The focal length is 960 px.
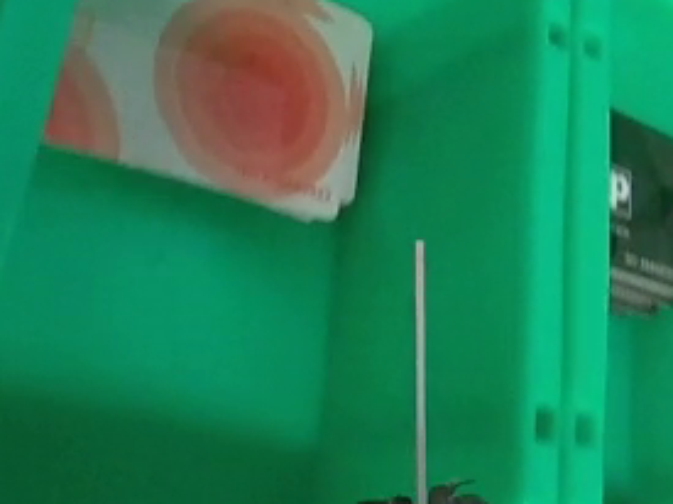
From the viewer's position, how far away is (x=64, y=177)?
0.745 ft

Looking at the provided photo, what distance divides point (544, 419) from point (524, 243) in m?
0.037

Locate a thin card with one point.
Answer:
(419, 375)

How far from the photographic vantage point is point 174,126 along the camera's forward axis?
0.225 m

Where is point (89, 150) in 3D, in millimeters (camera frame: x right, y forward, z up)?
(-54, 214, 22)

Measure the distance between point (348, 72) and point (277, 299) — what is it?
0.063 metres

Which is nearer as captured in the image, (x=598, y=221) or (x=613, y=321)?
(x=598, y=221)

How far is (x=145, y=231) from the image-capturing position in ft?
0.772

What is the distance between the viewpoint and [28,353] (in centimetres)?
21.6

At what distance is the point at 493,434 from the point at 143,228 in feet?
0.320

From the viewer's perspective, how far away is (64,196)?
22.6 centimetres

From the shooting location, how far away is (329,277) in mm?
260

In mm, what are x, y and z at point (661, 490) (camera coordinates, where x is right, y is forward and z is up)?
(102, 297, -75)

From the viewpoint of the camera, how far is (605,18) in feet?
0.734

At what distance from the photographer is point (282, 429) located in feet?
0.803

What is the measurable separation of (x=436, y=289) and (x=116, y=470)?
0.271 ft

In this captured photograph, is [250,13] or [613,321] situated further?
[613,321]
